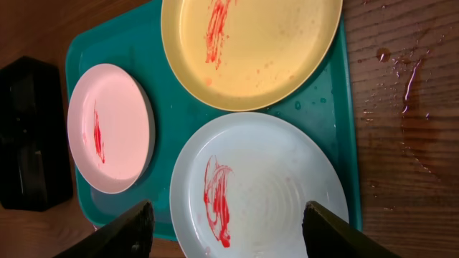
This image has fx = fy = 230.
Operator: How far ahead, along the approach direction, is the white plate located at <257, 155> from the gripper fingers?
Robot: 13.4 centimeters
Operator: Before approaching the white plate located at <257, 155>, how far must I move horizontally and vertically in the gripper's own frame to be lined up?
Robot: 3.0 centimeters to the right, 5.3 centimeters down
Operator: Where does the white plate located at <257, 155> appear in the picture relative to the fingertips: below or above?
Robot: above
